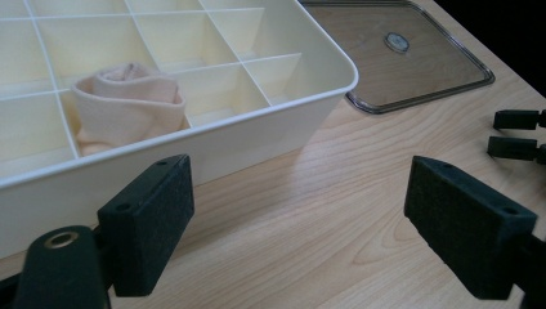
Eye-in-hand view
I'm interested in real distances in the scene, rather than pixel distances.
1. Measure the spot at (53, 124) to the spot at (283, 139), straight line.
It's about 0.141 metres.
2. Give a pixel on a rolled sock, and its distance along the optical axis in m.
(128, 99), 0.139 metres
